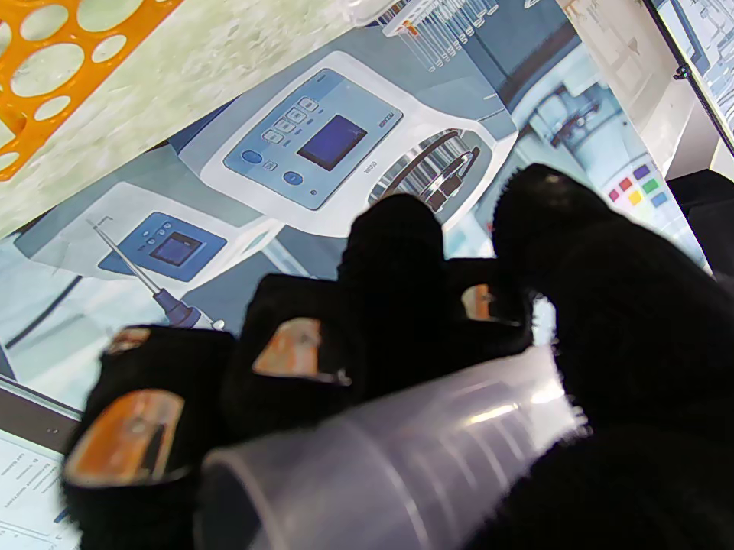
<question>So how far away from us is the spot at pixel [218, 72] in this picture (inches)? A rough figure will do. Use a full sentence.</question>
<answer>Seen from the camera, the spot at pixel [218, 72] lies at a depth of 16 in.</answer>
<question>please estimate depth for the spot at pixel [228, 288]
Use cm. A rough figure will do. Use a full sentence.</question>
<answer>The z-distance from the camera to the spot at pixel [228, 288] is 59 cm.</answer>
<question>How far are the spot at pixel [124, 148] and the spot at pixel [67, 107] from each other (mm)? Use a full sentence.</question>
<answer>The segment joining the spot at pixel [124, 148] and the spot at pixel [67, 107] has a length of 239 mm.</answer>
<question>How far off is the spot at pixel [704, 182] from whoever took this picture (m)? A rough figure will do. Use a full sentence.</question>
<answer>The range from the camera to the spot at pixel [704, 182] is 2.82 m.</answer>
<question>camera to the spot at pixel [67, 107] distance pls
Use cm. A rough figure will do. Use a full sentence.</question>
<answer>The distance between the lens and the spot at pixel [67, 107] is 18 cm.</answer>
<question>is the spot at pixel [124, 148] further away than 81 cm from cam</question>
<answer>No</answer>
